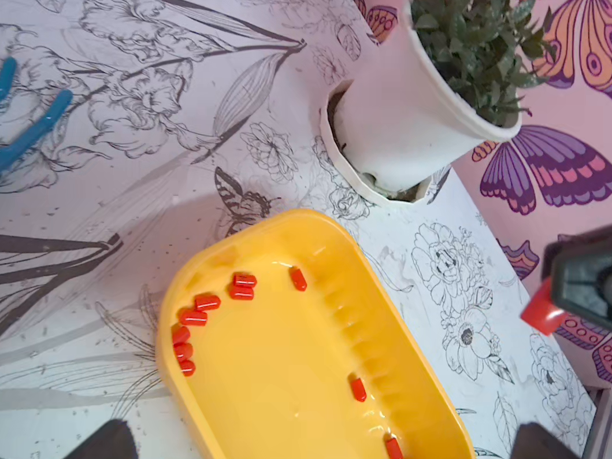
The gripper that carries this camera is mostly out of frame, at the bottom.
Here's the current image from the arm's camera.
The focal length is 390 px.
distance camera to the yellow tray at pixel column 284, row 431: 11.2 in.
the yellow tray L-R distance from jaws: Left by 1.2 in.
